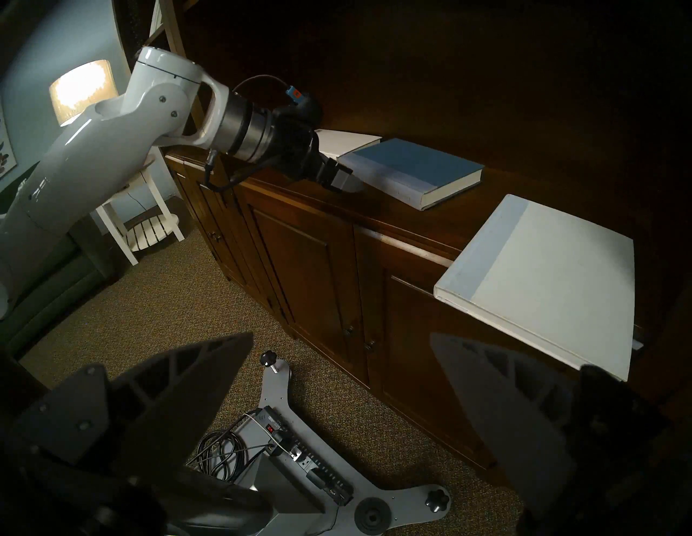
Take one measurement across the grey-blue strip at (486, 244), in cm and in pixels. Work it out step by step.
Real size ~ 3.6 cm
Endpoints: (473, 237), (499, 252)
Apparent size = sqrt((499 - 473)**2 + (252 - 237)**2) = 30 px
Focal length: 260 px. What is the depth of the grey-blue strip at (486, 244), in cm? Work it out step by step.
Depth = focal length * real size / apparent size = 260 * 3.6 / 30 = 31.2 cm
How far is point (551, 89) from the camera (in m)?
0.35
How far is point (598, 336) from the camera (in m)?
0.20
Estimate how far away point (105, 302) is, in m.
1.50
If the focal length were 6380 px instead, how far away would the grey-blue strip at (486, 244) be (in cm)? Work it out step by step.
Depth = focal length * real size / apparent size = 6380 * 3.6 / 30 = 765.6 cm
